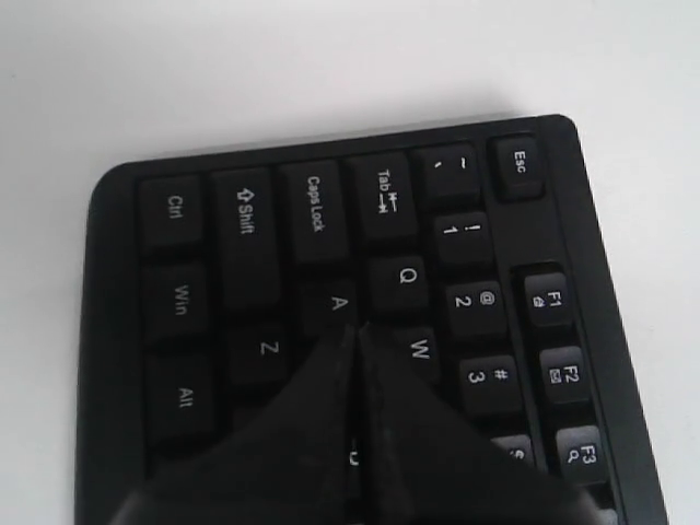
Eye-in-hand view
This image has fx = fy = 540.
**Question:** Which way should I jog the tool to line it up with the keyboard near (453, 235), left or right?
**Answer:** Right

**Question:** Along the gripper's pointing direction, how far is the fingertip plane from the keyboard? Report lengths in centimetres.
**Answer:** ~3.4 cm

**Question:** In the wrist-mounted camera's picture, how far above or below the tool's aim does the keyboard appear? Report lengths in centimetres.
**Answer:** Up by 2.5 cm

